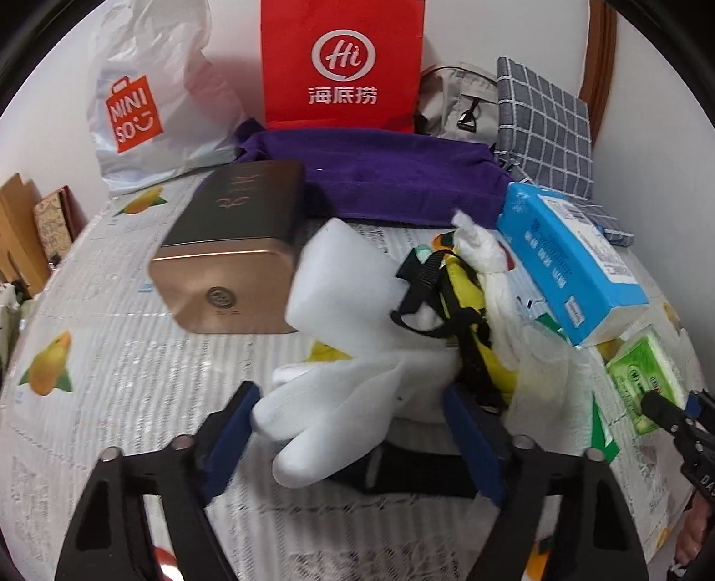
1. I need to know which of pixel (581, 262) and pixel (438, 185) is farther from the camera.
Pixel (438, 185) is the farther one.
2. camera to pixel (219, 329) distance pls
No need to be exact.
Looks like 155 mm.
3. depth from camera for pixel (223, 429)
No need to be exact.
Close to 73 mm.
4. How far is pixel (383, 280) from where the picture was taken? No need to be exact.
About 121 mm.
5. distance camera pixel (471, 150)
No need to be exact.
It's roughly 361 mm from the lens.
6. For the log: distance between pixel (294, 113) and pixel (581, 262)? No need to be exact.
Around 399 mm.
7. Say the depth of pixel (294, 113). No need to be exact.
The depth is 347 mm.
